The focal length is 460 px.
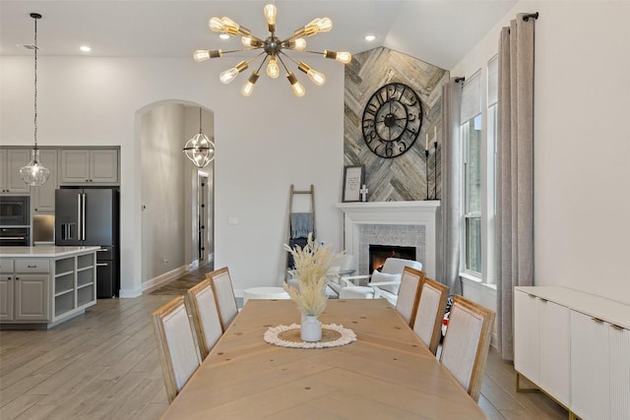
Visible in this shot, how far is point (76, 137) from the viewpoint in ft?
22.7

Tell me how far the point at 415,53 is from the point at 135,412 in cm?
494

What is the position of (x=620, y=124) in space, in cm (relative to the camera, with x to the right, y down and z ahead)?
(173, -48, 259)

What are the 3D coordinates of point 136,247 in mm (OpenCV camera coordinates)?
(-2710, 567, 6938)

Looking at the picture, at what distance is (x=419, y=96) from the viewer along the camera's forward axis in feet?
19.2

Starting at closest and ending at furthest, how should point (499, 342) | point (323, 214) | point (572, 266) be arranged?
1. point (572, 266)
2. point (499, 342)
3. point (323, 214)

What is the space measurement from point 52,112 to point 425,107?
549cm

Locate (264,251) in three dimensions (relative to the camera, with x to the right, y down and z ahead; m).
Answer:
(-0.76, 0.62, 6.88)

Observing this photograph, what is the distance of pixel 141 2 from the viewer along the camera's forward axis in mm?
5090

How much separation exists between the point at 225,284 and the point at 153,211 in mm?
5778

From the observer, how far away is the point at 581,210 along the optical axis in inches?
117

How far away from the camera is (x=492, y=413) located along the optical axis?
9.34 ft

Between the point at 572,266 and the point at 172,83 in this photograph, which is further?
the point at 172,83

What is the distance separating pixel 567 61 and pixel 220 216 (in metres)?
5.03

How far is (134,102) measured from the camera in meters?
6.91

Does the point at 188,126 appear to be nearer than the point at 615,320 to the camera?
No

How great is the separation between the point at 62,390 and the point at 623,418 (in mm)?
3463

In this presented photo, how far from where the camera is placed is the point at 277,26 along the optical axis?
5695 mm

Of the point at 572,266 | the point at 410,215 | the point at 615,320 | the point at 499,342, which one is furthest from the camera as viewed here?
the point at 410,215

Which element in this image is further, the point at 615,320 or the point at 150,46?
the point at 150,46

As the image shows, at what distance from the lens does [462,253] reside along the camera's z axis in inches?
205

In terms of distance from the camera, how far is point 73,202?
6719 mm

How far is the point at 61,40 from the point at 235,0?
9.28ft
